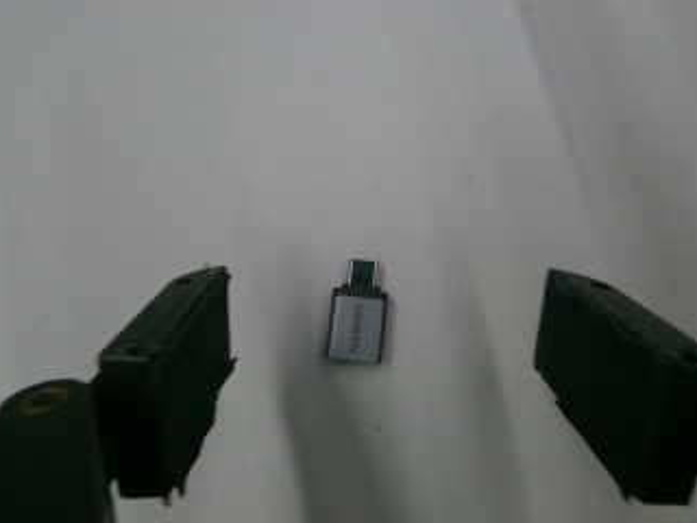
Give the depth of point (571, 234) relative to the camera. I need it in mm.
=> 131 millimetres
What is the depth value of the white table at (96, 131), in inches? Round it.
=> 6 inches
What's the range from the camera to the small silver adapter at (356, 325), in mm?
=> 122 millimetres
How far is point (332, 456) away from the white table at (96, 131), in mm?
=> 117 millimetres
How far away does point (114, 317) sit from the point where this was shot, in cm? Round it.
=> 13 centimetres
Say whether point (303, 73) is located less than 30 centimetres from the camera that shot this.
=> Yes
